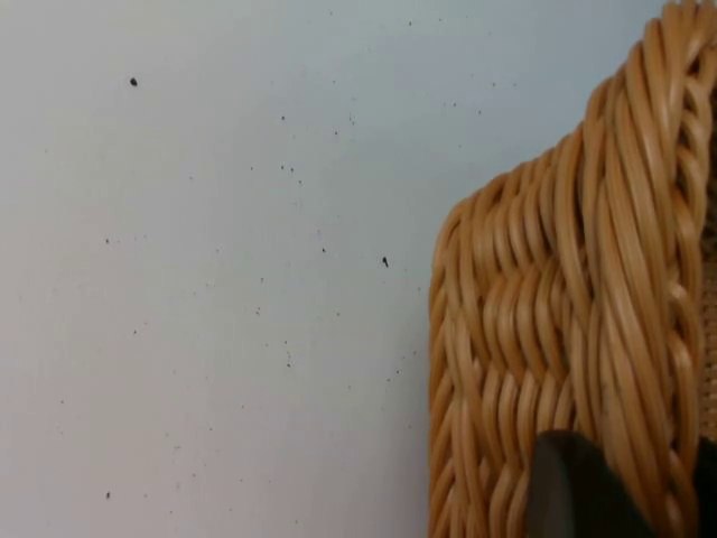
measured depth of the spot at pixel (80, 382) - 0.19 m
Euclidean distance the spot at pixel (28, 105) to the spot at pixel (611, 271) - 0.16 m
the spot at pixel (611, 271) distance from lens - 0.12 m
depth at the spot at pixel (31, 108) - 0.20 m
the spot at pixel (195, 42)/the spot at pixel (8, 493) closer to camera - The spot at pixel (8, 493)
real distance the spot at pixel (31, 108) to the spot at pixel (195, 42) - 0.06 m
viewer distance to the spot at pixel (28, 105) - 0.19 m
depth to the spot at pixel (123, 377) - 0.20 m
